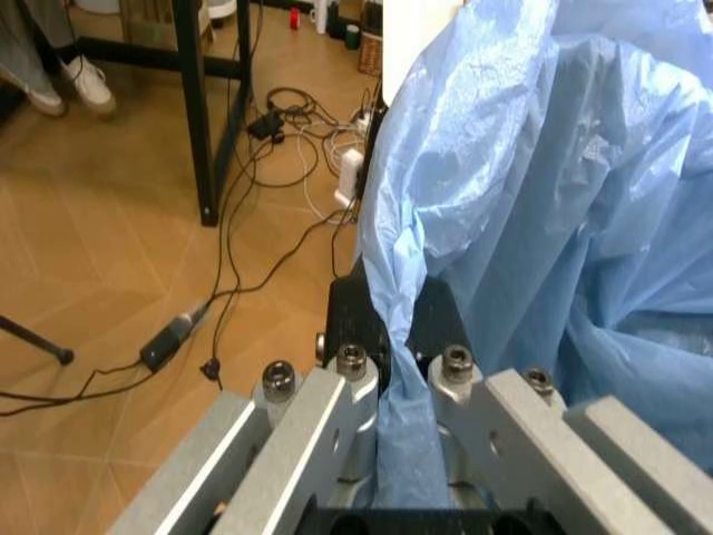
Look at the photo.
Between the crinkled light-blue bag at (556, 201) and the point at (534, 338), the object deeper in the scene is the point at (534, 338).
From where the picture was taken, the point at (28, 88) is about 141.8 centimeters away.
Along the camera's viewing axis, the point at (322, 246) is 133.5 centimeters out.
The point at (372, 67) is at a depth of 213.3 centimeters.
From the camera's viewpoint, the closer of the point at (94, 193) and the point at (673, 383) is the point at (673, 383).
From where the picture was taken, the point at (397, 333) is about 10.0 centimeters away.
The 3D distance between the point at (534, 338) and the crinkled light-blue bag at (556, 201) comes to 5.0 centimeters.
